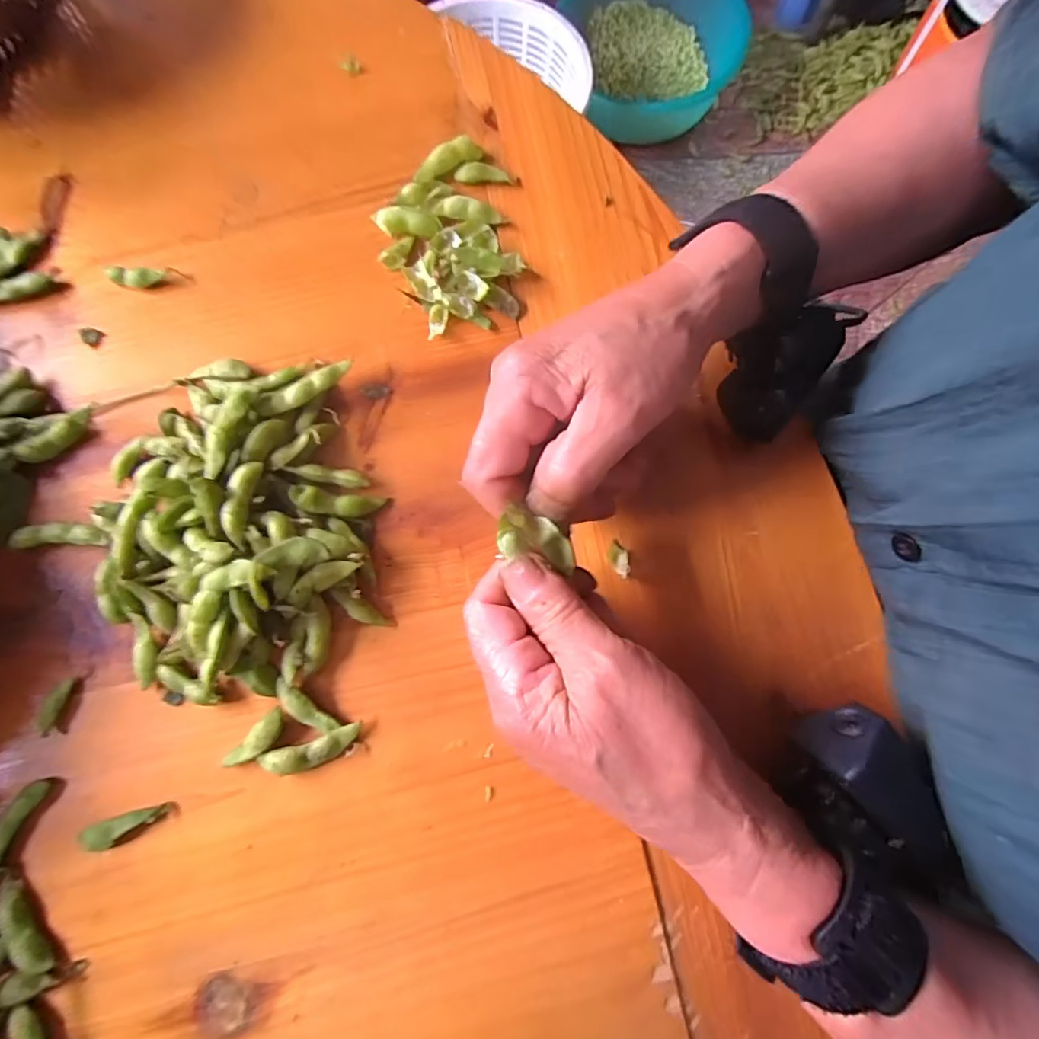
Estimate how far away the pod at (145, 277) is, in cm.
29.8
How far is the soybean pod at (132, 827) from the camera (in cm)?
23.8
